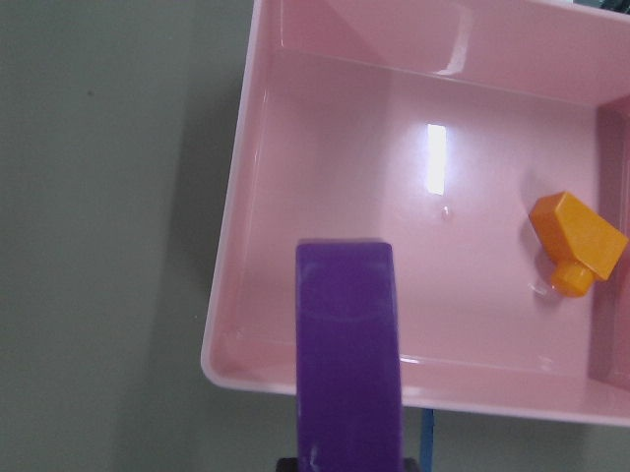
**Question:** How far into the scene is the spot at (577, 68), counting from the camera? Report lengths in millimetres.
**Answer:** Its depth is about 313 mm.

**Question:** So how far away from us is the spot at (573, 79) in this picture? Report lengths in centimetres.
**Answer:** The spot at (573, 79) sits about 32.7 cm away.

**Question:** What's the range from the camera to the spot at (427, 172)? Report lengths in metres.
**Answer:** That's 0.353 m.

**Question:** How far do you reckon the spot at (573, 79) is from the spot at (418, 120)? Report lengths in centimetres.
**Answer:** Roughly 11.1 cm.

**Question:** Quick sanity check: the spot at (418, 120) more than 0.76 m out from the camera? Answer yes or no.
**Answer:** no

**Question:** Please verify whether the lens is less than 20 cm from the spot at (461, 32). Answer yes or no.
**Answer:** no

